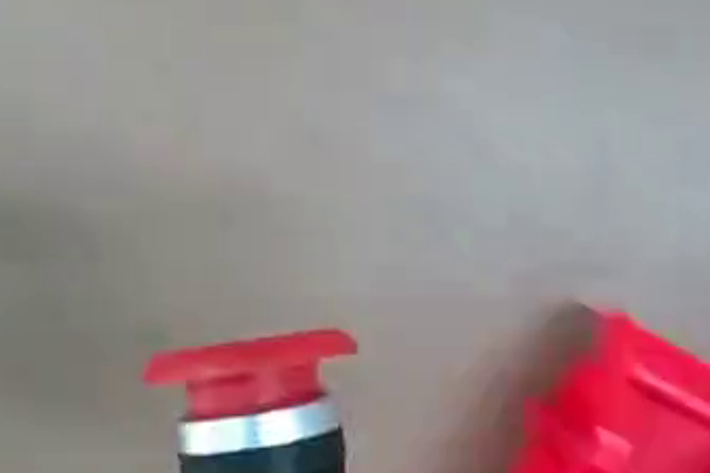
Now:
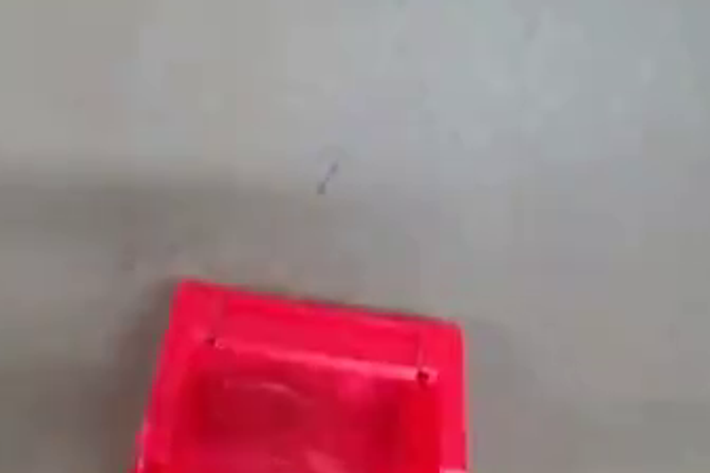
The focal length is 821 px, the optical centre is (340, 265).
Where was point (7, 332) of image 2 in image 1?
[389, 274]
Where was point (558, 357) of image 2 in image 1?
out of view
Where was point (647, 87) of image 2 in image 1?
out of view
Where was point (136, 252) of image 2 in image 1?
[530, 231]
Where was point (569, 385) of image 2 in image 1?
out of view
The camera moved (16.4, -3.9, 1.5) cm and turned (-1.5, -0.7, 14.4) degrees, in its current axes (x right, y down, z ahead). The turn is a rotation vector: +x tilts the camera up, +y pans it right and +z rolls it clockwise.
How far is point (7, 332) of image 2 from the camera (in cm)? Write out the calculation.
Same point in image 1: (389, 274)
Lens distortion: small
Without the rotation = (389, 274) rotated by (1.5, 0.7, -14.4) degrees = (397, 239)
Parallax in x = 397 - 7 = 390 px
Pixels from centre = 397 - 340 = 57 px
Depth = (focal length * move right - pixels from centre * move ahead) / parallax = (821 * 16.4 - 57 * 1.5) / 390 = (13464.4 - 85.5) / 390 = 13378.9 / 390 = 34.3 cm
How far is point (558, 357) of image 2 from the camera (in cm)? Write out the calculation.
Same point in image 1: out of view, so can't triangulate
Estimated depth: about 35.7 cm
